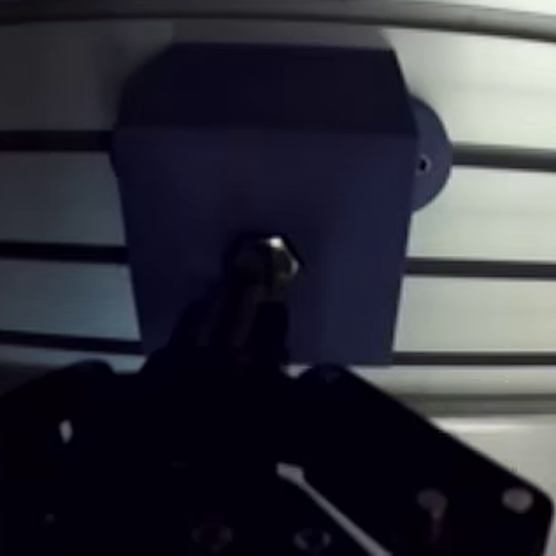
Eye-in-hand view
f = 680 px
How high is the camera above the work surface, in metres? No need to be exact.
The camera is at 0.22 m.
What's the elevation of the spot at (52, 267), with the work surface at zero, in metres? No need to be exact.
It's 0.00 m up.
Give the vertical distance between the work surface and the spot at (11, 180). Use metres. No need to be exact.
It's 0.00 m up.
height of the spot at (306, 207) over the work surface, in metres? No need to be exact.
It's 0.07 m up.
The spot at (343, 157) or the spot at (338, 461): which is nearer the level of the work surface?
It's the spot at (343, 157).
